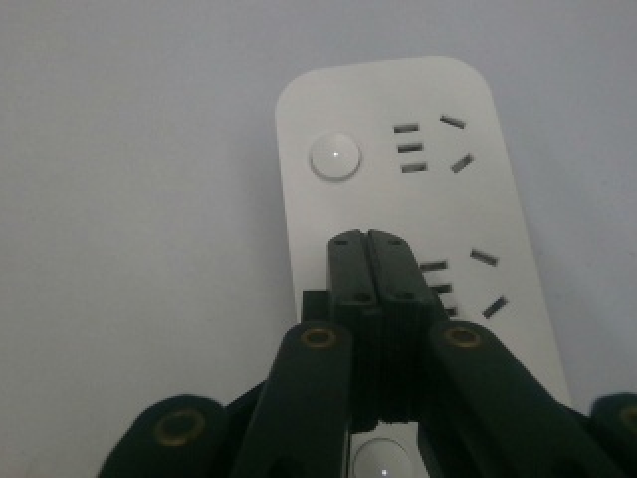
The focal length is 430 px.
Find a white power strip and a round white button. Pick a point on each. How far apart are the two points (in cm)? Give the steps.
White power strip: pixel (397, 168), depth: about 12.5 cm
Round white button: pixel (335, 152), depth: about 12.6 cm
Offset in the image plane: about 1.8 cm
Depth offset = 12.6 - 12.5 = 0.1 cm
Distance = sqrt(offset in the image plane^2 + depth offset^2) = sqrt(1.8^2 + 0.1^2) = 1.8 cm
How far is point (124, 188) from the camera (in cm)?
15.8
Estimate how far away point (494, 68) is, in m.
0.17
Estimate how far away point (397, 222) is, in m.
0.12
